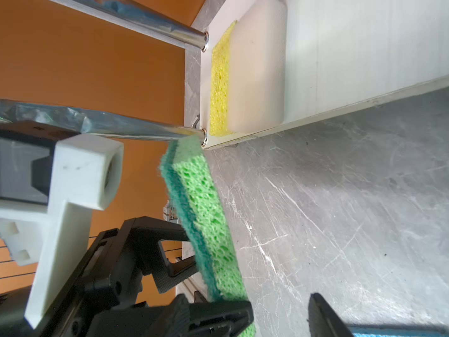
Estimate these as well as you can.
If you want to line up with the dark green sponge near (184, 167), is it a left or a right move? left
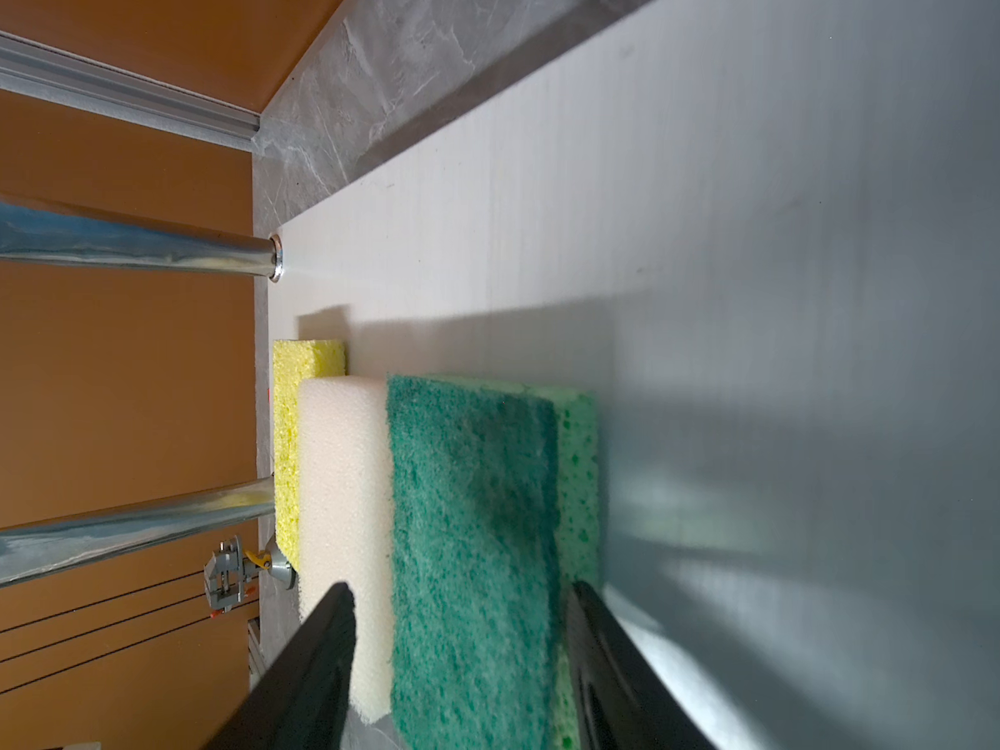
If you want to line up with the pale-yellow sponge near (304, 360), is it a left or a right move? left
